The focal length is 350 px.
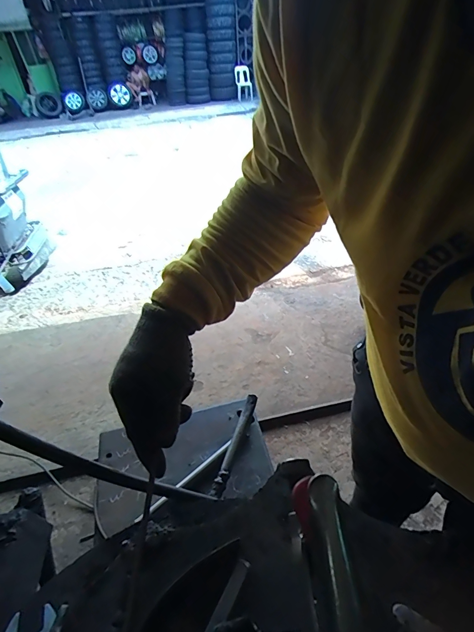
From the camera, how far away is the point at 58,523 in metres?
1.08

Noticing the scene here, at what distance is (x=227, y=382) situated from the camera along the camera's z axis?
1530 millimetres

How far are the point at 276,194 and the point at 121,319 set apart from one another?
1.96 meters

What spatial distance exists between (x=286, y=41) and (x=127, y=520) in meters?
0.69

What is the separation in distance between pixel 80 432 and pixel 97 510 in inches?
34.02

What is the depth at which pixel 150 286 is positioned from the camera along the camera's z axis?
2643 mm

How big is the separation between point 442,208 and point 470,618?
0.26 metres

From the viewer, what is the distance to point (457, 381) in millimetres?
247

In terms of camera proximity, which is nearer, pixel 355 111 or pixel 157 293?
pixel 355 111

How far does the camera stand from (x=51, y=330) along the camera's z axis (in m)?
2.14

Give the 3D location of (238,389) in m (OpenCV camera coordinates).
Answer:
(0.005, 0.314, 1.494)

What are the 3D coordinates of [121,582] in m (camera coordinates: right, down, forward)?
(-0.086, 0.200, 0.263)

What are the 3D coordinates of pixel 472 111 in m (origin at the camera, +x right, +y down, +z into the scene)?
(0.111, -0.096, 0.165)

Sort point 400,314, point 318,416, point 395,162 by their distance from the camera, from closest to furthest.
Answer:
point 395,162, point 400,314, point 318,416

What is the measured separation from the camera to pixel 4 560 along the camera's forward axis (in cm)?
32.5

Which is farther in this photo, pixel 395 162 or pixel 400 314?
pixel 400 314

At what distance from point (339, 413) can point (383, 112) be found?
126.5 cm

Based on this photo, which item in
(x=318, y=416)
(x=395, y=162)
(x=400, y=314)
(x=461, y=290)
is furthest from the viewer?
(x=318, y=416)

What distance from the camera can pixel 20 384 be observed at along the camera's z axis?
5.427ft

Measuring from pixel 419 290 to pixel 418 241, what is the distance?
0.05 meters

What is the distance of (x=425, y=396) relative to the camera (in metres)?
0.28

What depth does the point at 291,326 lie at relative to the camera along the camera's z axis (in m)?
1.94
